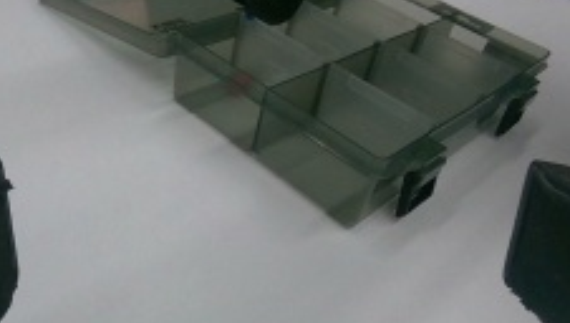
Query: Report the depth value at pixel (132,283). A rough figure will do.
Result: about 0.20 m
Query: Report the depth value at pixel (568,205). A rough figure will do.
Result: about 0.08 m
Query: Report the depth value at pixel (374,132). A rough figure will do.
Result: about 0.29 m
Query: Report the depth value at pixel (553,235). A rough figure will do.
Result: about 0.09 m
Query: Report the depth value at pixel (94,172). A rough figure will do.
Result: about 0.25 m
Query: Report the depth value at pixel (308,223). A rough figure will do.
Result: about 0.25 m
